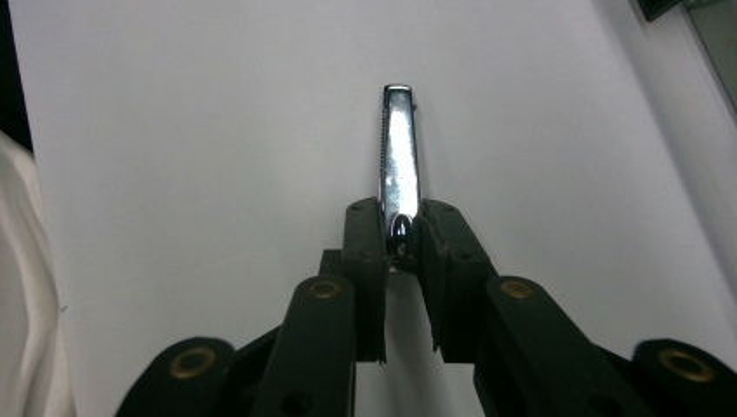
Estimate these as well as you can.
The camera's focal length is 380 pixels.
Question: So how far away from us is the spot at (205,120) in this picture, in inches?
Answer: 4.9 inches

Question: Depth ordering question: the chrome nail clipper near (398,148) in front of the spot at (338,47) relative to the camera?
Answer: Yep

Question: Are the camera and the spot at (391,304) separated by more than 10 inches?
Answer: Nope

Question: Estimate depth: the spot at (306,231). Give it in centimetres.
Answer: 11.7 centimetres

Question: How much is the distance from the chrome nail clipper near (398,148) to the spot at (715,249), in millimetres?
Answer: 95 millimetres

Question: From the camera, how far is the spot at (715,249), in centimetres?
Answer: 10.7 centimetres

